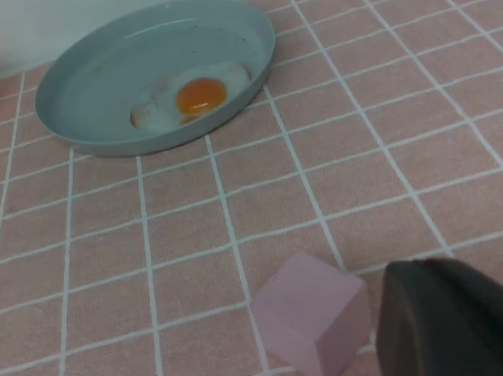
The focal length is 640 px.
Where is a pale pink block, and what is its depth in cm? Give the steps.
Pixel: (310, 316)
Edge pixels: (263, 286), (363, 344)
Size in pixels = sqrt((363 - 263)^2 + (344 - 286)^2) = 116 px
Actual size: about 5.0 cm
Distance from the camera = focal length * actual size / size in pixels = 640 * 5.0 / 116 = 27.6 cm
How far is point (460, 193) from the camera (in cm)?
32.5
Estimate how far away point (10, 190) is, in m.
0.442
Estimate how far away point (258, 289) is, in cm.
31.6
